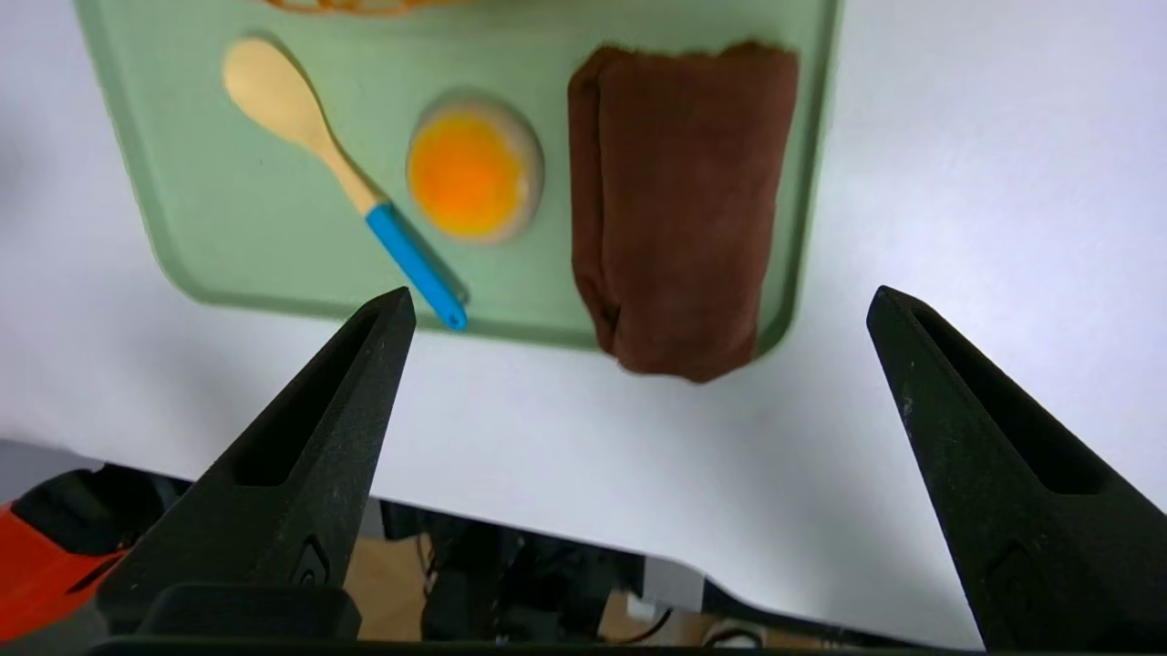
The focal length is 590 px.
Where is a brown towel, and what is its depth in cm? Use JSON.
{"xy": [678, 117], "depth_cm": 21.1}
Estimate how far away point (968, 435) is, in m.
0.08
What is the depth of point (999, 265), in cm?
25.1
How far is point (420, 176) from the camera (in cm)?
27.3
